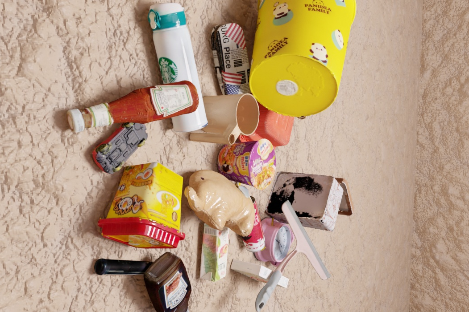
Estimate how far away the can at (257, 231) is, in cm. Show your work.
Edges: (250, 197), (262, 250)
True span parallel to the image plane ≈ 13.2 cm
Apparent span = √((262 − 250)² + (250 − 197)²) = 54 px
Focal length ≈ 410 px
Depth = focal length × true span ÷ apparent span = 410 × 13.2 ÷ 54 = 100.2 cm
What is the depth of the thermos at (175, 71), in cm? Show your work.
Edges: (163, 3), (193, 131)
True span parallel to the image plane ≈ 23.8 cm
Apparent span = √((193 − 163)² + (131 − 3)²) = 131 px
Depth = focal length × true span ÷ apparent span = 410 × 23.8 ÷ 131 = 74.5 cm
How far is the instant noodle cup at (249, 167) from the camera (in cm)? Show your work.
Edges: (216, 164), (276, 164)
True span parallel to the image plane ≈ 13.2 cm
Apparent span = 276 − 216 = 60 px
Depth = focal length × true span ÷ apparent span = 410 × 13.2 ÷ 60 = 90.2 cm
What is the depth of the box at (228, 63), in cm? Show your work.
Edges: (224, 23), (237, 94)
True span parallel to the image plane ≈ 15.1 cm
Apparent span = √((237 − 224)² + (94 − 23)²) = 72 px
Depth = focal length × true span ÷ apparent span = 410 × 15.1 ÷ 72 = 86.0 cm
